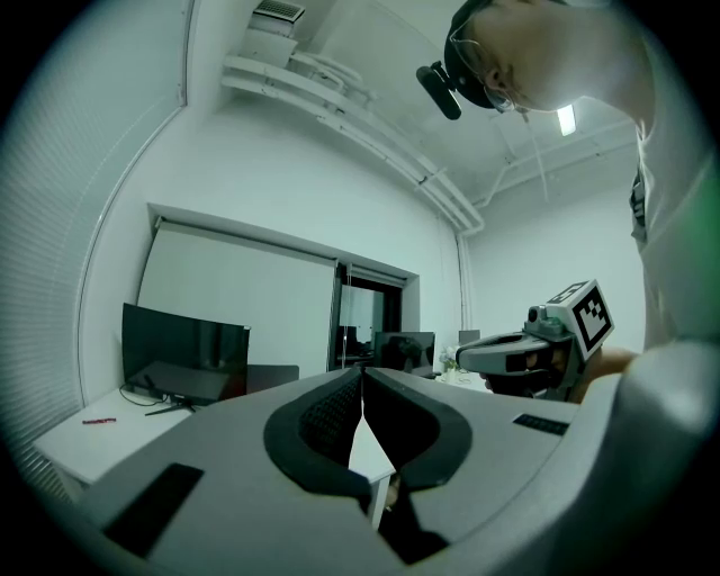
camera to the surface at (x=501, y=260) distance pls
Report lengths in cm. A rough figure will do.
Roughly 228 centimeters.
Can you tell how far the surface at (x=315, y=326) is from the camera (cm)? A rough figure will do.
Roughly 124 centimeters.
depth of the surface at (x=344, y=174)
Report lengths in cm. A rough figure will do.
Roughly 144 centimeters.
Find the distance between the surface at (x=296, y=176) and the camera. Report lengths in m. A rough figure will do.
Roughly 1.15 meters.
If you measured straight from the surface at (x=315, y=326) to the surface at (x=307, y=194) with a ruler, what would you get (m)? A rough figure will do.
Roughly 1.02 meters.
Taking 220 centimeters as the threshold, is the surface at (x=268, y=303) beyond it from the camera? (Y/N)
N.
